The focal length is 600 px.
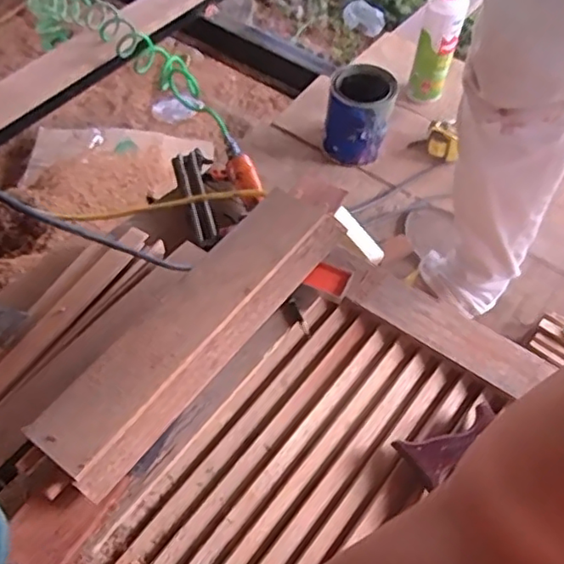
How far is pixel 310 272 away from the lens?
2.164 feet

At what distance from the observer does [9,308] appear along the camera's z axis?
31.11 inches

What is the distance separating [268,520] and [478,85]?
0.44 metres

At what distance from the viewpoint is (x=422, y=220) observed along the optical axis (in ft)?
3.22

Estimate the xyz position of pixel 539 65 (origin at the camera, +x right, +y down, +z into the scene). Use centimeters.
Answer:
(20.7, -17.2, 50.8)

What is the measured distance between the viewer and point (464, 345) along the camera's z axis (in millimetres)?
647

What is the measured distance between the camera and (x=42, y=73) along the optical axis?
1218 mm

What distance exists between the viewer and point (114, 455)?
0.53 metres

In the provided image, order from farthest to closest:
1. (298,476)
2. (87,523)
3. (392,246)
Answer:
1. (392,246)
2. (298,476)
3. (87,523)

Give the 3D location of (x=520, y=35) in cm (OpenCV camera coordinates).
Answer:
(18.5, -19.0, 49.3)

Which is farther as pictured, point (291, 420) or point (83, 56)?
point (83, 56)

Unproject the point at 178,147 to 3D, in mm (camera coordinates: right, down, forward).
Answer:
(-419, -534, 2462)

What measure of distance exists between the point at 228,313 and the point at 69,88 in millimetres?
870

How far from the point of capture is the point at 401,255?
953 millimetres

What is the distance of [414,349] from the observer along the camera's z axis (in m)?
0.66

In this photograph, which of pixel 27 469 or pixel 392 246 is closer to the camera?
pixel 27 469

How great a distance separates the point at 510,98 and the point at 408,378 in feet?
0.94

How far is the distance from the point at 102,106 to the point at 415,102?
5.439 ft

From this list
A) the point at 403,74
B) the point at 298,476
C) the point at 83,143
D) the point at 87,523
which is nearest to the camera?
the point at 87,523

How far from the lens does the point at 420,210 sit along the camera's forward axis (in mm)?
1000

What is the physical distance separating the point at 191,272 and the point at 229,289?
0.05m

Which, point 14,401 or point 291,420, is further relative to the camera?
point 14,401

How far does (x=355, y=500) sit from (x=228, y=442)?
0.446 ft
